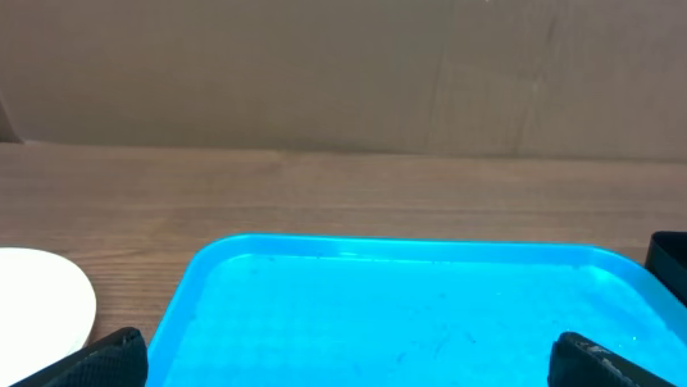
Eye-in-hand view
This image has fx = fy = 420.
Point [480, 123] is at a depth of 61.3 cm.
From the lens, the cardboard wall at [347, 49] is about 55.6 cm away.
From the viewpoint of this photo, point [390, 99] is 59.1 cm away.
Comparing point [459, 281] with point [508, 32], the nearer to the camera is point [459, 281].
